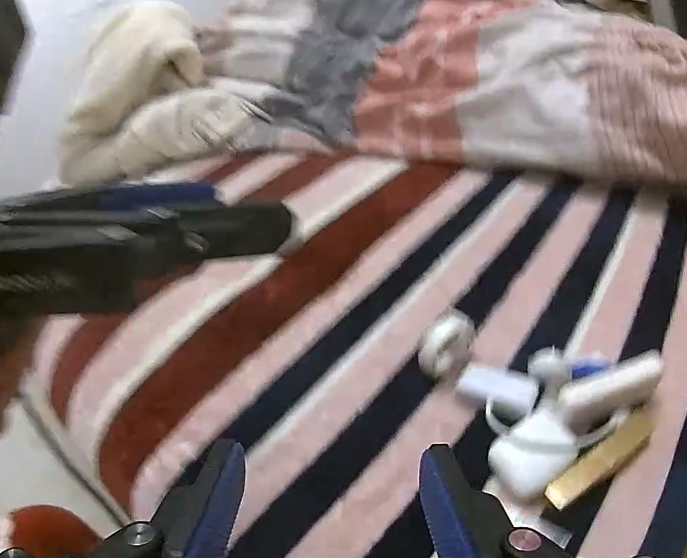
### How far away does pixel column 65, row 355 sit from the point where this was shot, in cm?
40.5

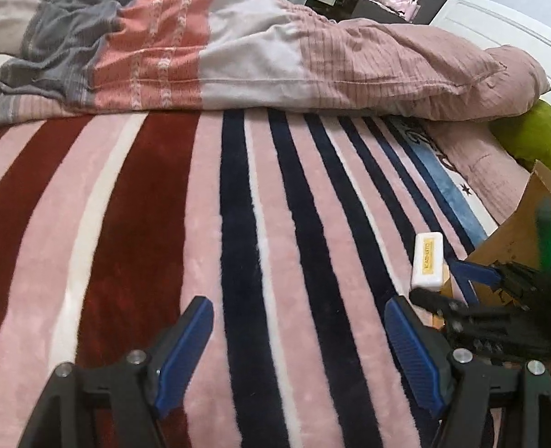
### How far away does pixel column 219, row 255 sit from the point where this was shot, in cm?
22.5

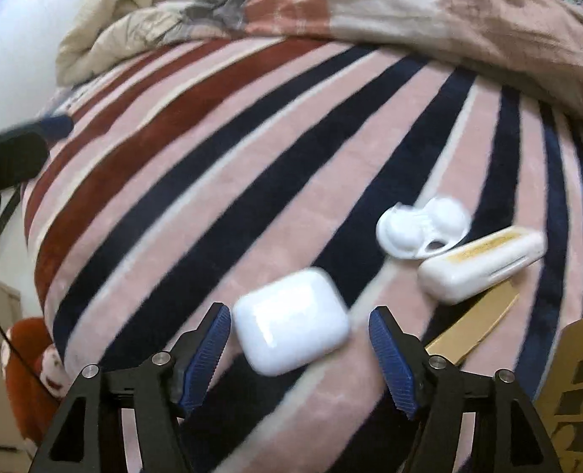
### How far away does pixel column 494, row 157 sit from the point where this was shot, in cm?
16.3

